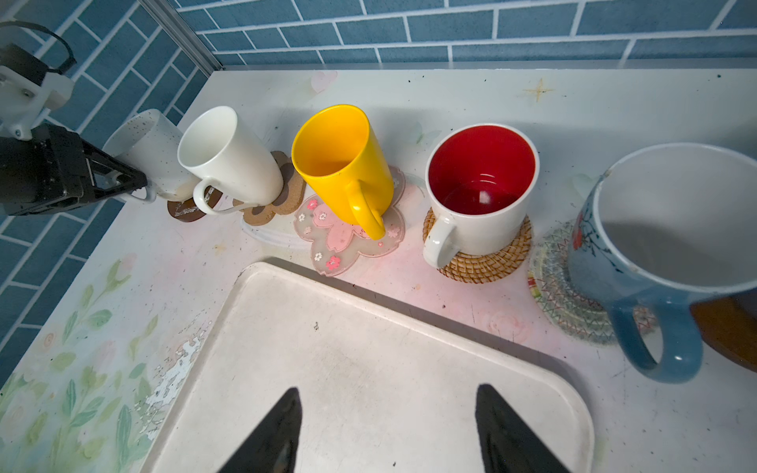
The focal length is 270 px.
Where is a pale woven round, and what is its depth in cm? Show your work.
Location: (469, 268)
Edge pixels: (453, 279), (530, 238)
Size in pixels = sqrt((530 - 453)^2 + (279 - 238)^2) = 87 px
Actual size ≈ 8.4 cm
Distance from the camera = focal length * actual size / size in pixels = 270 * 8.4 / 87 = 26.1 cm
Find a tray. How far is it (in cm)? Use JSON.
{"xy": [385, 375], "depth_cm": 25.8}
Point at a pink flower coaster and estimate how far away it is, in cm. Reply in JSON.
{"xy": [340, 240], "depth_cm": 33.1}
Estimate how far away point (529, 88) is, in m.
0.335
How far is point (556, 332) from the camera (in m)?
0.233
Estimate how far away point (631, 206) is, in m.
0.189
